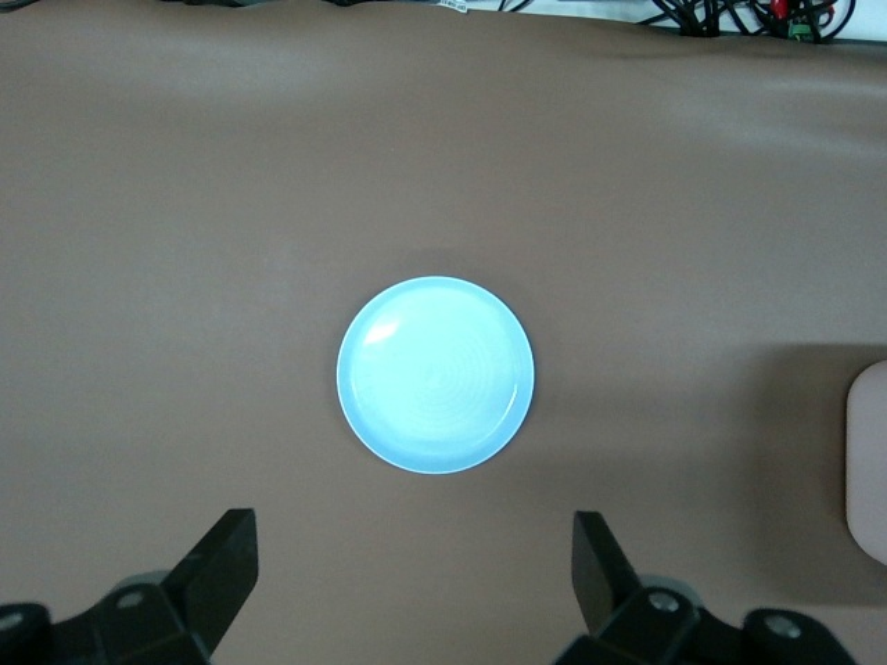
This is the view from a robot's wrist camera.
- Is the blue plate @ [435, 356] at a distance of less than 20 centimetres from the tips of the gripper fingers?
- Nope.
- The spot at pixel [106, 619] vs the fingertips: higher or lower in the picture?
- Lower.
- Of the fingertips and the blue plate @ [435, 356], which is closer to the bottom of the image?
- The fingertips.
